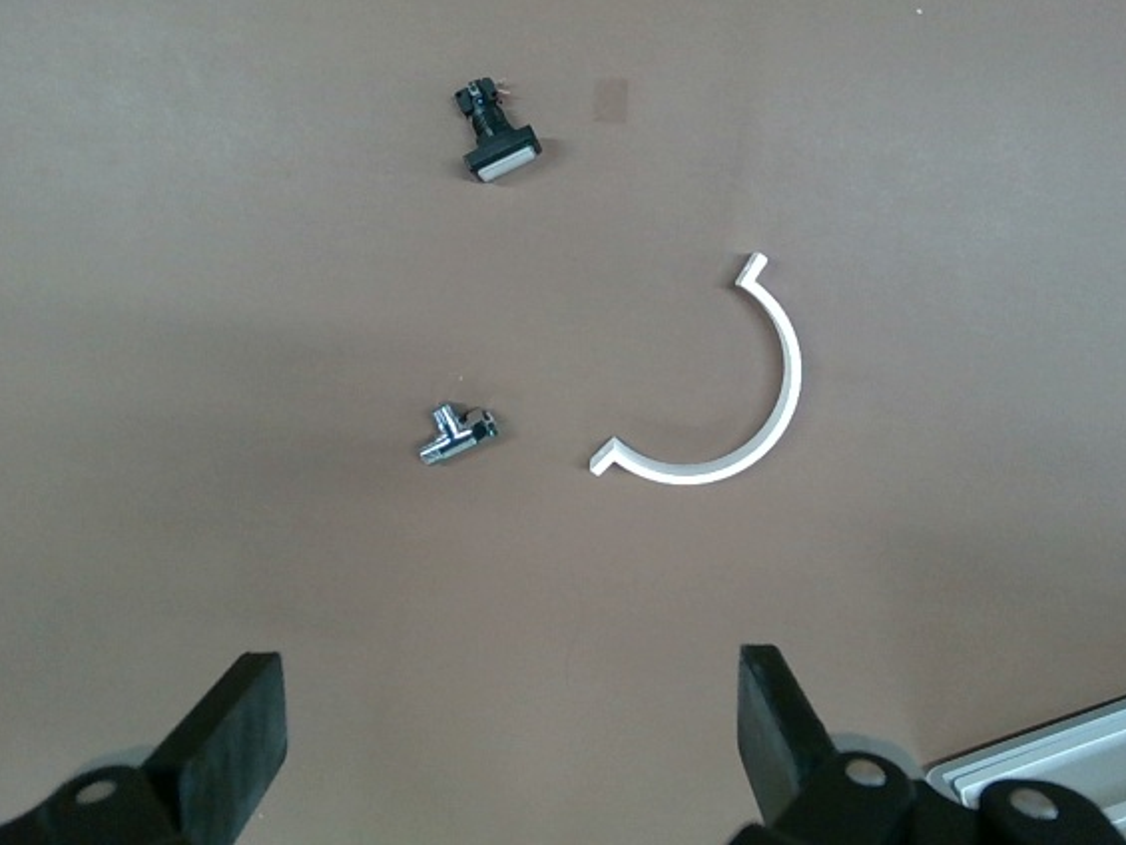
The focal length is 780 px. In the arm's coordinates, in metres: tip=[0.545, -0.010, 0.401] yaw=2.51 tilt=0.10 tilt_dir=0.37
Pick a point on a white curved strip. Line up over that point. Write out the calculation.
White curved strip: at (618, 455)
Going straight down, the gripper lands at: (580, 363)
Error right in the picture ≈ 0.027 m
Error up in the picture ≈ -0.064 m
Picture right, in the arm's axes = (cos(yaw), sin(yaw)) = (cos(2.51), sin(2.51)) = (-0.807, 0.590)
Picture up, in the arm's axes = (-sin(yaw), cos(yaw)) = (-0.590, -0.807)
Move = error right · picture right + error up · picture up = 0.027 · (-0.807, 0.590) + (-0.064) · (-0.590, -0.807) = (0.016, 0.068) m
New position = tip + move = (0.545, -0.010) + (0.016, 0.068) = (0.561, 0.058) m
Distance to move = √(0.016² + 0.068²) = 0.070 m
Lined up already (within 0.02 m)? 0.070 ≥ 0.02, so no
